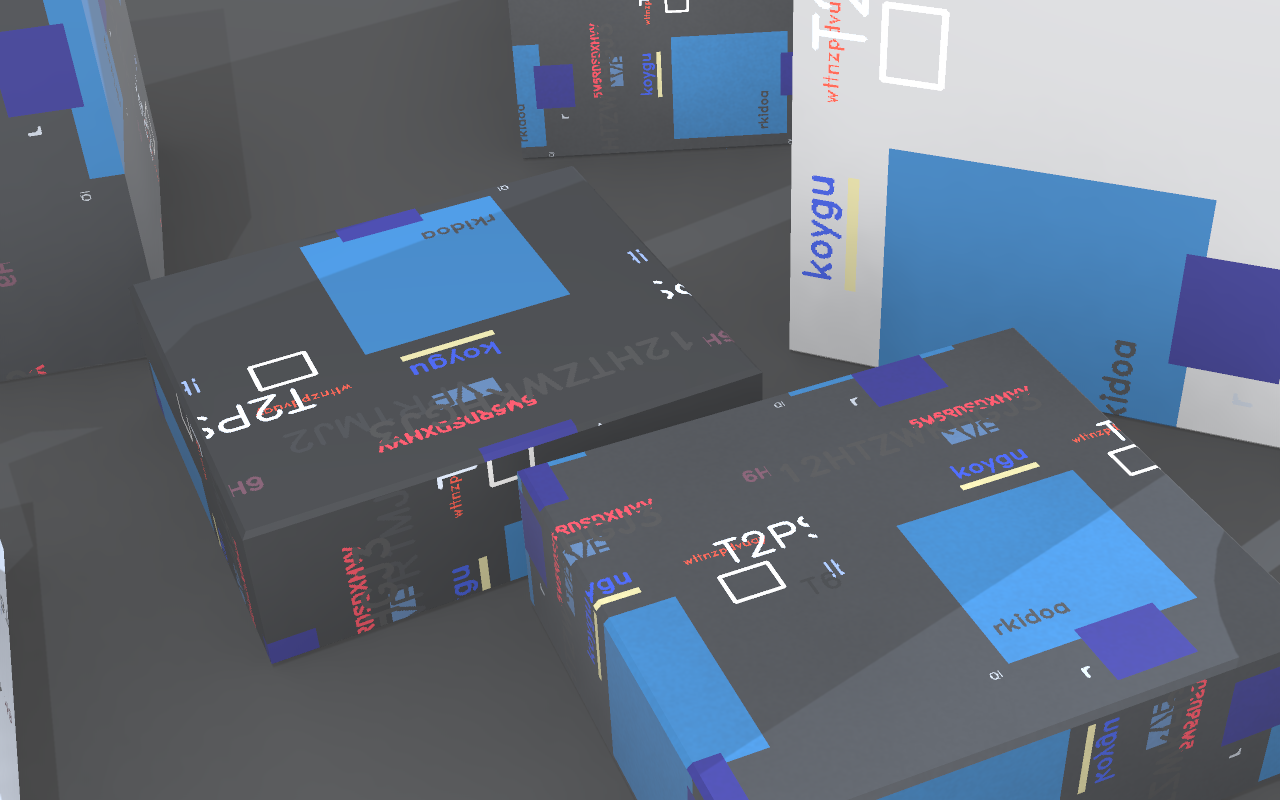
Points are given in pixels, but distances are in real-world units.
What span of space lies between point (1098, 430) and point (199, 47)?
26.5 cm

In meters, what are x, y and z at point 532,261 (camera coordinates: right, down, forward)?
(-0.018, -0.024, 0.305)

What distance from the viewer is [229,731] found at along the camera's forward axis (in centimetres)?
25.7

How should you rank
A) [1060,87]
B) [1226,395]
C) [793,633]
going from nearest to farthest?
[793,633] < [1060,87] < [1226,395]

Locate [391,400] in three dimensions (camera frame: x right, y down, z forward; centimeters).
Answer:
(-3.8, 0.0, 27.5)

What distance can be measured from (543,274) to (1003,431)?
0.085 meters

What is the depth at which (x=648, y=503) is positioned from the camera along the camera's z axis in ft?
0.823

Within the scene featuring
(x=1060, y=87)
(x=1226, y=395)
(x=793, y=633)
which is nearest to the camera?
(x=793, y=633)

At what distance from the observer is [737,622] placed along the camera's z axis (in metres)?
0.231

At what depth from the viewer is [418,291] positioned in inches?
11.77

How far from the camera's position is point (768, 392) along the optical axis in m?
0.316

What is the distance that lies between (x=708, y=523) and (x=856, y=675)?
3.4 cm

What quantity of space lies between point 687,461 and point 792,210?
0.220 feet

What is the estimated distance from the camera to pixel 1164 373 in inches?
11.70

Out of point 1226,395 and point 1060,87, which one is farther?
point 1226,395

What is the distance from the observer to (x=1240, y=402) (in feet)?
0.967

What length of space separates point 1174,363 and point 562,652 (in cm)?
11.4

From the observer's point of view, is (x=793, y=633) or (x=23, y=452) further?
(x=23, y=452)

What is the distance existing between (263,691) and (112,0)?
15.5 centimetres

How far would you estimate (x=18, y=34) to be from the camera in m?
0.290

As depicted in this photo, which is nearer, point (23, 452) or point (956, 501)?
point (956, 501)

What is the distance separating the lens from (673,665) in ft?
0.740

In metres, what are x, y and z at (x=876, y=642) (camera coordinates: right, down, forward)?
(0.030, 0.031, 0.227)
